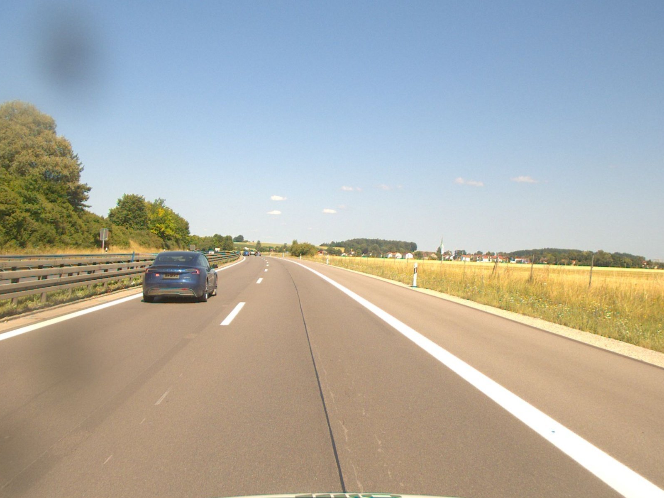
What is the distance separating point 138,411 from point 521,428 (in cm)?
352

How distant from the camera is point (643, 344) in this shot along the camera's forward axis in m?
12.2

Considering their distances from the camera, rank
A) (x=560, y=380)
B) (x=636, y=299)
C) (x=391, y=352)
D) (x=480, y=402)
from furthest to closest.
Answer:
(x=636, y=299), (x=391, y=352), (x=560, y=380), (x=480, y=402)

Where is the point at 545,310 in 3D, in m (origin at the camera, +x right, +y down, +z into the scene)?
(5.52, 1.52, 17.52)

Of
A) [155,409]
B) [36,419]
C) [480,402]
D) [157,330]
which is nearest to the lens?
[36,419]

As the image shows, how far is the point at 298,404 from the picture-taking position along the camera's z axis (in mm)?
6767

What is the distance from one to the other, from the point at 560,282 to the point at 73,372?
19400 millimetres

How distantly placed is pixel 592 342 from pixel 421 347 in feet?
10.7

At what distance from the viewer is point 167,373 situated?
827 centimetres

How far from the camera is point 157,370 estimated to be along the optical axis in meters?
8.53

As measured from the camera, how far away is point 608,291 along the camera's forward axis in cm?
2065

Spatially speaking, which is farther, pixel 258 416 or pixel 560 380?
pixel 560 380

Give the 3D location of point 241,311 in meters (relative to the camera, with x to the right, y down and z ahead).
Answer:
(-2.25, 1.50, 16.70)

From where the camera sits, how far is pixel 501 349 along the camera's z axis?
1071 cm

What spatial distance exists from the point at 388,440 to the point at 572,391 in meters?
3.10

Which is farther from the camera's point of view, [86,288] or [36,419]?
[86,288]

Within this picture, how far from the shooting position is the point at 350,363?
29.8ft

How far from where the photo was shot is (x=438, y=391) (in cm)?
747

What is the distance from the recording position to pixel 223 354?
9.84 meters

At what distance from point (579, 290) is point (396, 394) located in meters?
16.6

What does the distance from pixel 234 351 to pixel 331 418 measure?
14.1 feet

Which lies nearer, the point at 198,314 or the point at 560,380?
the point at 560,380

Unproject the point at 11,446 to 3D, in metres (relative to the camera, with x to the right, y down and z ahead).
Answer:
(-2.48, 1.45, 5.11)
